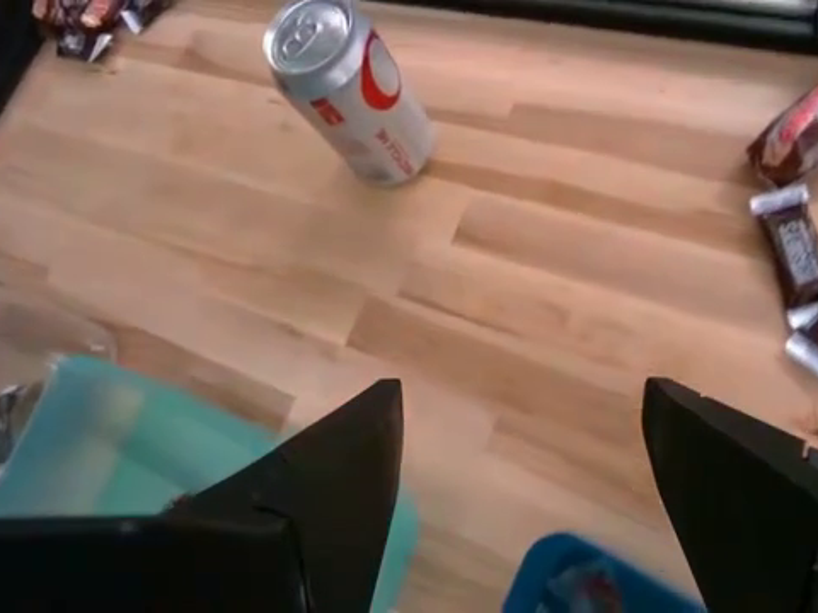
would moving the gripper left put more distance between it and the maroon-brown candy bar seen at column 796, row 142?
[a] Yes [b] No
a
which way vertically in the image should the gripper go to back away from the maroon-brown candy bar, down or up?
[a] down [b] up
a
